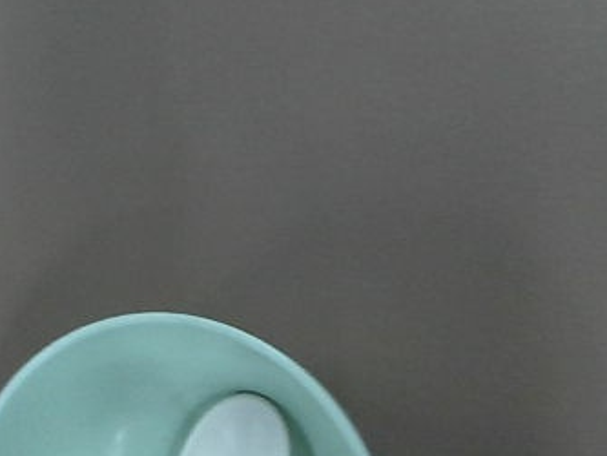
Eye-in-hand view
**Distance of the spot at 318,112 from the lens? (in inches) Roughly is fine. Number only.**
12

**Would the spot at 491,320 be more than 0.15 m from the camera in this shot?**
Yes

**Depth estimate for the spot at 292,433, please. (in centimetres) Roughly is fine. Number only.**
29

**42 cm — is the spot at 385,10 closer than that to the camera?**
Yes

